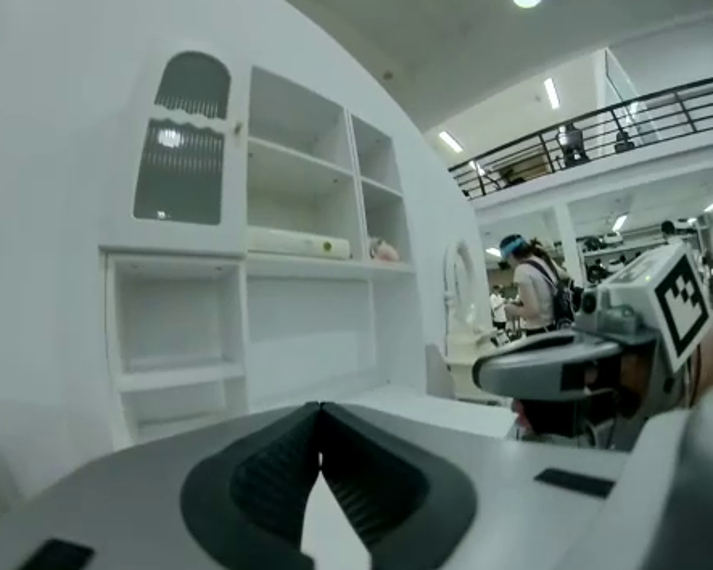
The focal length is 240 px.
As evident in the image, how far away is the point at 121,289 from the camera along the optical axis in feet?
1.249

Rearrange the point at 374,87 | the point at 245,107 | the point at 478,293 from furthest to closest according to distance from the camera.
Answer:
the point at 478,293
the point at 374,87
the point at 245,107

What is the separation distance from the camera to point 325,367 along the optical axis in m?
0.915

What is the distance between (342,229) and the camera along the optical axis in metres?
0.830

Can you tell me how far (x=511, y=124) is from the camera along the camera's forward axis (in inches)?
160.48

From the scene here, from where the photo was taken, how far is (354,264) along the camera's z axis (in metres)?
0.742

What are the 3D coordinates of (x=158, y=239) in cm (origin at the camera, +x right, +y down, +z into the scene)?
(-36.7, -8.8, 35.9)

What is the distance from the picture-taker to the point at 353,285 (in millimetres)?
1073

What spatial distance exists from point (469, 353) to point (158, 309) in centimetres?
165.6

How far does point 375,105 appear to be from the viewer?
4.666ft

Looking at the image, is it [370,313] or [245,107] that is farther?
[370,313]

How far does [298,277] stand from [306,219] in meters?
0.226

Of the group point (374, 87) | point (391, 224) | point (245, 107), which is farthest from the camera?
point (374, 87)

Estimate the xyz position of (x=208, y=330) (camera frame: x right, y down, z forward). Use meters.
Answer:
(-0.426, 0.137, 0.616)

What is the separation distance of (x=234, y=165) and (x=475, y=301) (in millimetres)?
1939

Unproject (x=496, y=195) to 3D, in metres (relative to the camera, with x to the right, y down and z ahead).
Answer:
(2.310, -1.425, 3.660)

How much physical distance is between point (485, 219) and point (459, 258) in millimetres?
2526

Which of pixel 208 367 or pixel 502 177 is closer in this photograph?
pixel 208 367

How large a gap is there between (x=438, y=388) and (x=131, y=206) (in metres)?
1.511

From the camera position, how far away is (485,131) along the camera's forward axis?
446.0 centimetres

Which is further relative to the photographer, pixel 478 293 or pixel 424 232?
pixel 478 293

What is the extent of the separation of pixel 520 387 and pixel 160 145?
67.3 centimetres

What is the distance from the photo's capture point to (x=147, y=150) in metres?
0.346
